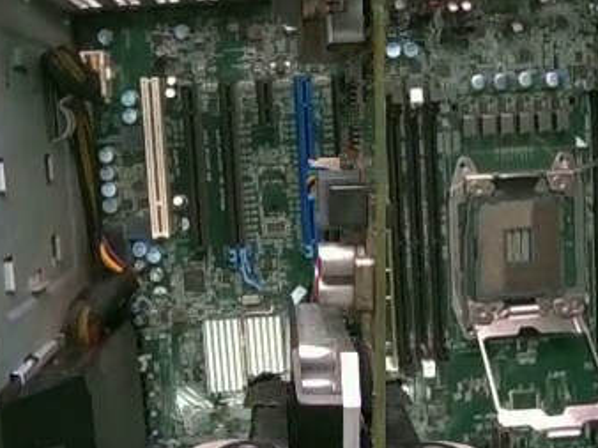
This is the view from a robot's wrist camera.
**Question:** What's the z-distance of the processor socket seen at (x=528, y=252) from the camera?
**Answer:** 15.7 inches.

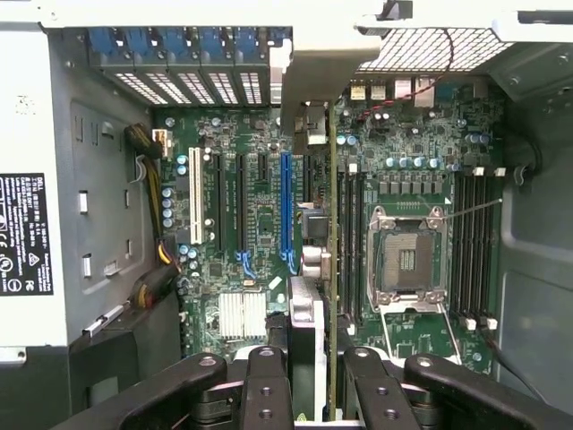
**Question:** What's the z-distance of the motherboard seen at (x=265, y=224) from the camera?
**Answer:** 13.1 inches.

